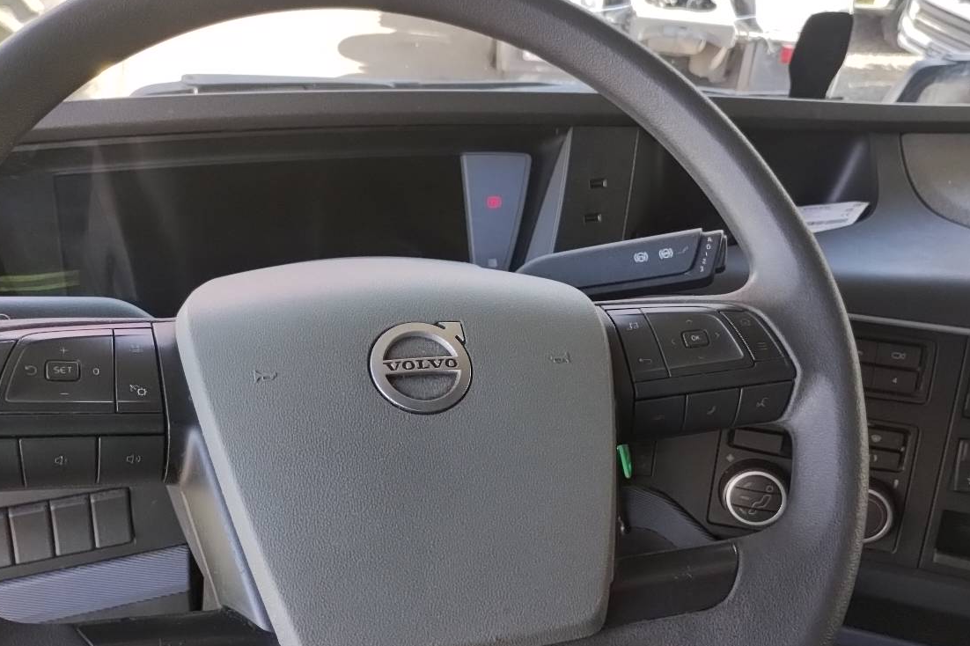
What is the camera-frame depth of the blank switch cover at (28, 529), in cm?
61.8
